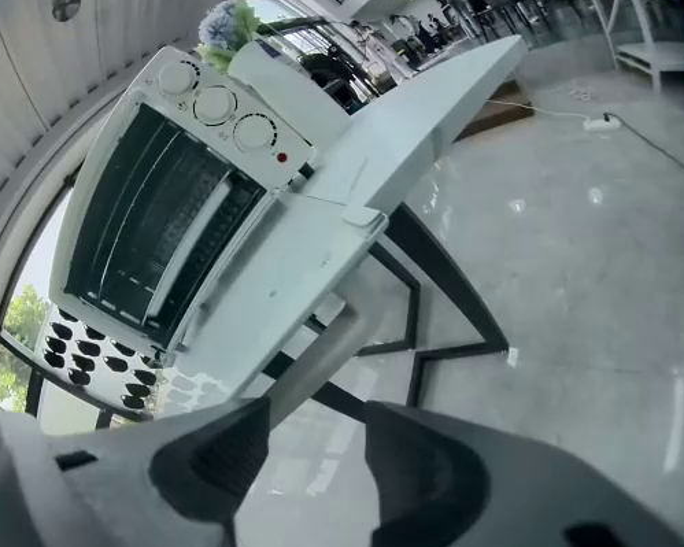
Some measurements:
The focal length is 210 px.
Query: Estimate how far from the lens the surface at [396, 357] is. In inches, please.
Result: 33.3 inches
Query: How far into the scene is the surface at [343, 424], counting from the camera, in inches?
Result: 31.8 inches
Query: How far away from the viewer does the oven located at [187, 184] sit, in inches? Answer "null" if you can't see it.
Result: 9.2 inches
